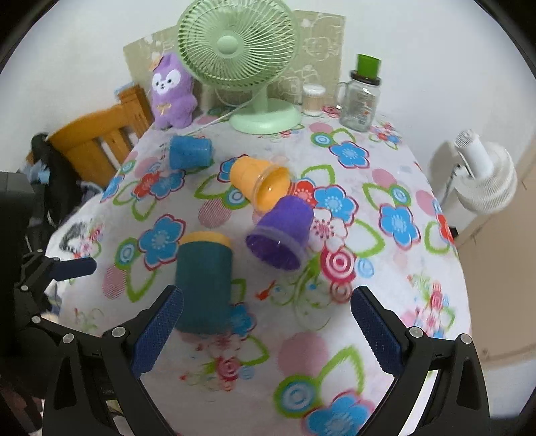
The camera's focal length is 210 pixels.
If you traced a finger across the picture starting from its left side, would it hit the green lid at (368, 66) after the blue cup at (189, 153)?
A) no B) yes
B)
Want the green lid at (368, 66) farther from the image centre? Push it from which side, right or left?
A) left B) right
A)
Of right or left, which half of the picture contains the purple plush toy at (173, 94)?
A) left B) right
A)
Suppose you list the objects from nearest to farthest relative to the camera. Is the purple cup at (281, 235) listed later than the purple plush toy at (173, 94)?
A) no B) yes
A)
